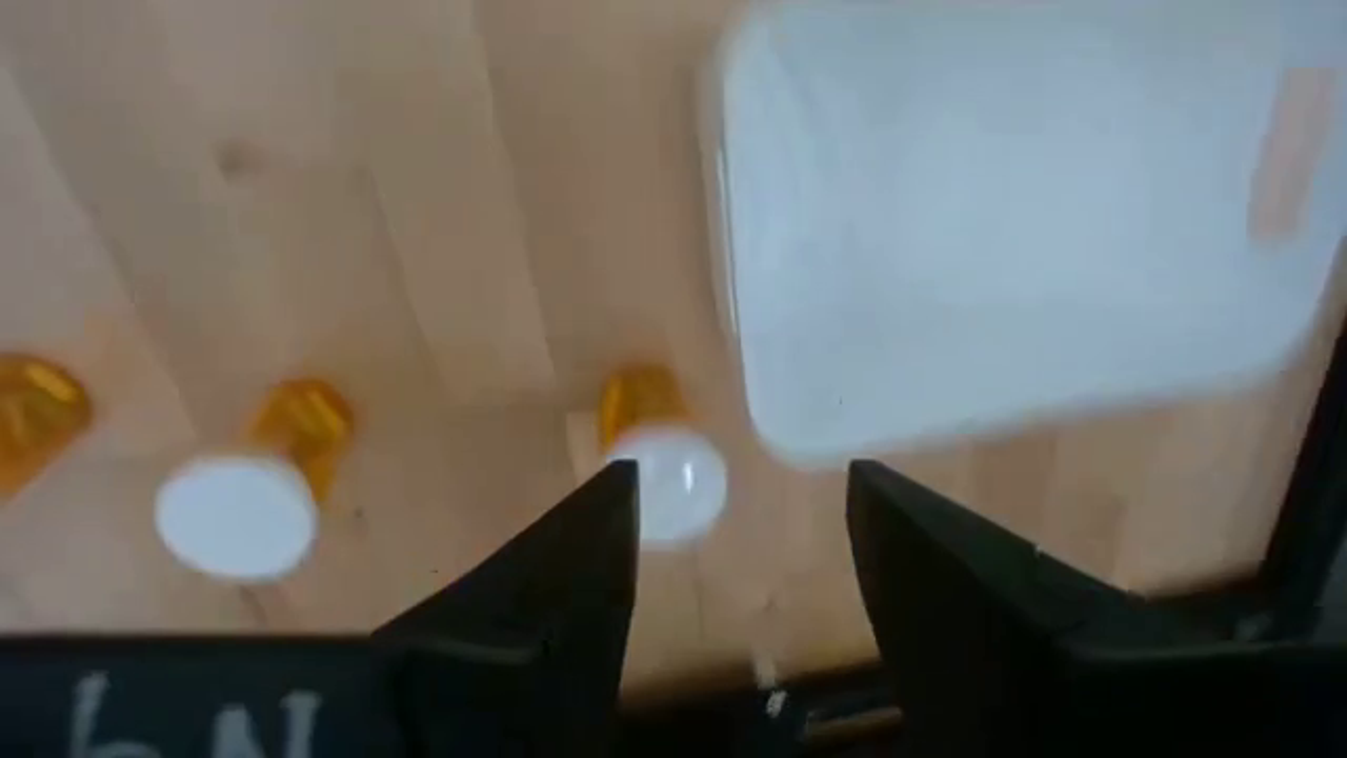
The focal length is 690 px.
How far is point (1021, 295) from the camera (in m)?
0.272
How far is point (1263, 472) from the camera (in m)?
0.373
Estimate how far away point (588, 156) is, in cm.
24.5
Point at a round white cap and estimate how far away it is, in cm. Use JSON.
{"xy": [685, 483], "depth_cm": 22.9}
